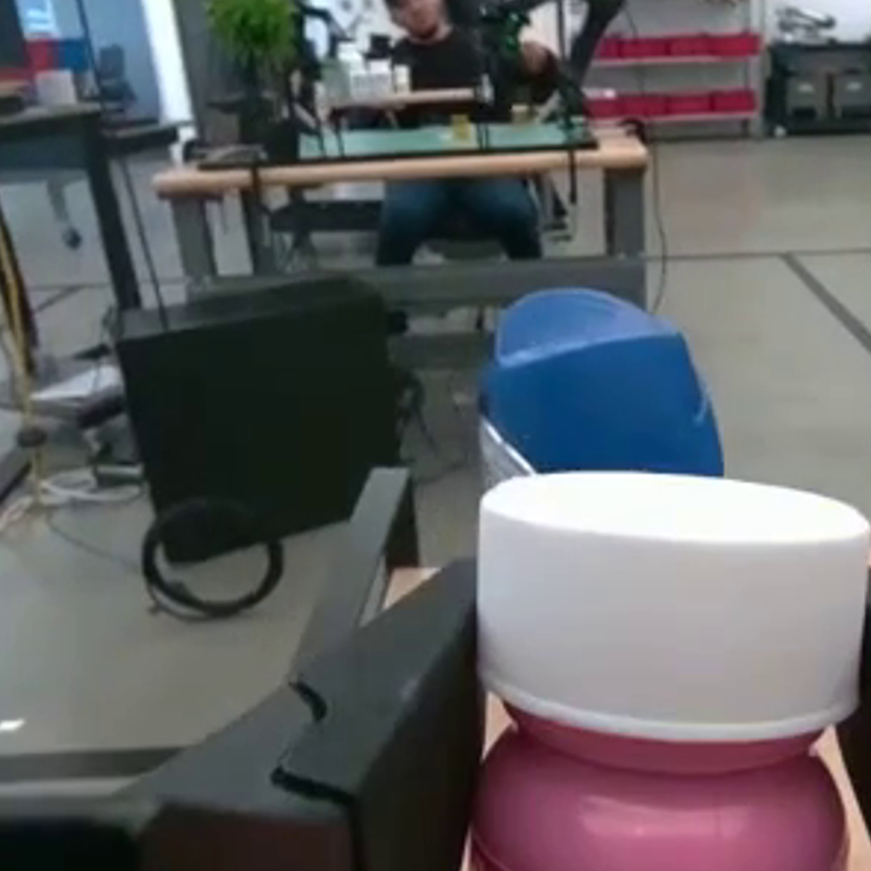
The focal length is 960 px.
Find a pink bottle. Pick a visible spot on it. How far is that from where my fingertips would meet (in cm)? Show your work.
Where the fingertips would meet: pixel (665, 594), depth ≈ 10.9 cm
Pink bottle: pixel (672, 587), depth ≈ 7.9 cm
Forward = object depth − fingertip depth = 7.9 − 10.9 = -3.0 cm
Right of the fingertips ≈ -0.2 cm
Down from the fingertips ≈ -0.6 cm
Total distance = √(forward² + right² + down²) = √((-3.0)² + (-0.2)² + (-0.6)²) = 3.1 cm
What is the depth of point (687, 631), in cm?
7.9
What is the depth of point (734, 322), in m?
3.535
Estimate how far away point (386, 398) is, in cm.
226.6
